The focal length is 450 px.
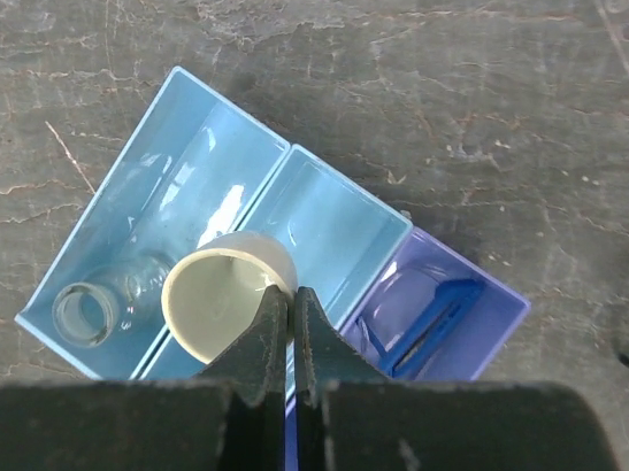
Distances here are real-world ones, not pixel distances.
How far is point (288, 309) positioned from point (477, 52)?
0.242 meters

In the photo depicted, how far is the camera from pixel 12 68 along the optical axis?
30.2 centimetres

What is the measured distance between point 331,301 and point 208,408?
276 mm

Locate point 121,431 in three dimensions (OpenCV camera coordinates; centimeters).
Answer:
(-1.4, 1.4, 3.2)

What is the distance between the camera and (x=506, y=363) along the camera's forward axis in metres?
0.311

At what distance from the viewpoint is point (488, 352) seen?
0.794 ft

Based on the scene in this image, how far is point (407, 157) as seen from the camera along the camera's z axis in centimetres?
29.8

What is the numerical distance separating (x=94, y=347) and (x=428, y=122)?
246 millimetres

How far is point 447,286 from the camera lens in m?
0.281

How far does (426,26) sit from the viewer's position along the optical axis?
0.289 m

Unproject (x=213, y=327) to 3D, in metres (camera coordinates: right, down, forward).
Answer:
(-0.036, 0.033, 0.158)

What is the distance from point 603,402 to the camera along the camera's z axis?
31.1 cm

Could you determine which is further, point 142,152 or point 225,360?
point 142,152

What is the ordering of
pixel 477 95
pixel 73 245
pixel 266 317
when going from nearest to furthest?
pixel 266 317, pixel 73 245, pixel 477 95

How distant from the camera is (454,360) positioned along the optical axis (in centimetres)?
26.9

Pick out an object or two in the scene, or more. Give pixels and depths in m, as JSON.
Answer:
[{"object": "blue tray", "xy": [342, 233], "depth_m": 0.301}, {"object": "white dish", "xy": [221, 300], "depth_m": 0.163}]

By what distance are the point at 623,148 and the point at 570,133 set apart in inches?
1.37

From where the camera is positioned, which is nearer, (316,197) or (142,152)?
(142,152)
